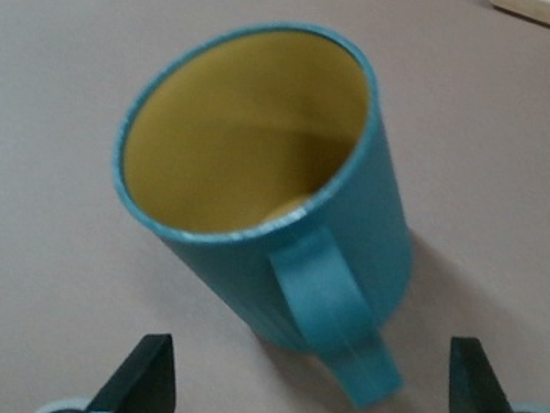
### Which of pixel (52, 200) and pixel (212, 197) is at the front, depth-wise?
Pixel (212, 197)

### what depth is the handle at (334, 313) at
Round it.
~15 centimeters

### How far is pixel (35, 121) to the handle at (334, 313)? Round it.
~29 centimeters

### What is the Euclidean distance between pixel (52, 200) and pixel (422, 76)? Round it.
~21 centimeters

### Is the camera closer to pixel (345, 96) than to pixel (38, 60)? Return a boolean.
True

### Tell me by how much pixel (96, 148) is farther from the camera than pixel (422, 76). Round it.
~5 centimeters

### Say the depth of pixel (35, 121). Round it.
~38 centimeters

